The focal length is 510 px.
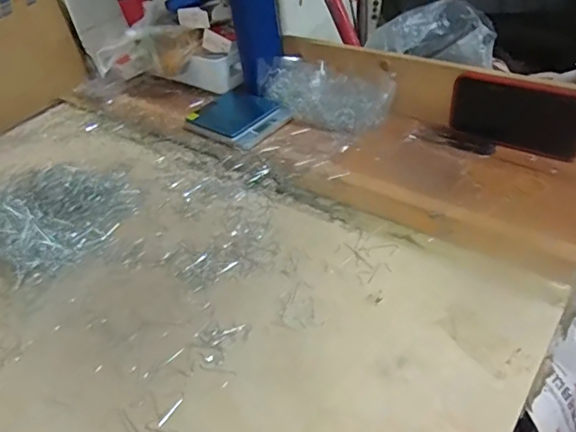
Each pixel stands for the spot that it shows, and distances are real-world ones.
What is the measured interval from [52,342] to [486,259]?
0.410 metres

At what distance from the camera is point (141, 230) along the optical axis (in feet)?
1.864

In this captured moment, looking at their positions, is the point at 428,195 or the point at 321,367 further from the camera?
the point at 428,195

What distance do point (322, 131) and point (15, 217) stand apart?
0.369m

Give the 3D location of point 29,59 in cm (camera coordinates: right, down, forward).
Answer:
(-39.2, -23.8, 78.4)

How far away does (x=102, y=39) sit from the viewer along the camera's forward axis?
0.857 meters

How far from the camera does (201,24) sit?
75.2cm

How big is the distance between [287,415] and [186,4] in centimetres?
61.9

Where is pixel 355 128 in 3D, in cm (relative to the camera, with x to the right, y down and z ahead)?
(8.9, -11.5, 66.5)

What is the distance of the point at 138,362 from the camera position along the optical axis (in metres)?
0.436

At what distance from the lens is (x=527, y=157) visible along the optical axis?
22.98 inches

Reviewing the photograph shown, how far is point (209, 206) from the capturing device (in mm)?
590

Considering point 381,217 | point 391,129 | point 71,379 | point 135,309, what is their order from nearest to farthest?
point 71,379 → point 135,309 → point 381,217 → point 391,129

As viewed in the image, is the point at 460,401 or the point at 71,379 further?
the point at 71,379

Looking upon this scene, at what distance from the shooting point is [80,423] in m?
0.400

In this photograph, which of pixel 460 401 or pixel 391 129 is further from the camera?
pixel 391 129

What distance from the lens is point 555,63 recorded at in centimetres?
208.7

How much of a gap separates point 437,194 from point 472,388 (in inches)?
9.38

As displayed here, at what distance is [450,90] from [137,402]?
48.7 centimetres

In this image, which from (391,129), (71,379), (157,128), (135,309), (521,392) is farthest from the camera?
(157,128)

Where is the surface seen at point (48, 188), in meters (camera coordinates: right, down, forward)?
(-0.273, -0.031, 0.587)

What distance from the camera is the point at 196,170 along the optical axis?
2.121 feet

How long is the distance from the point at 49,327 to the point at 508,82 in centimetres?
54.4
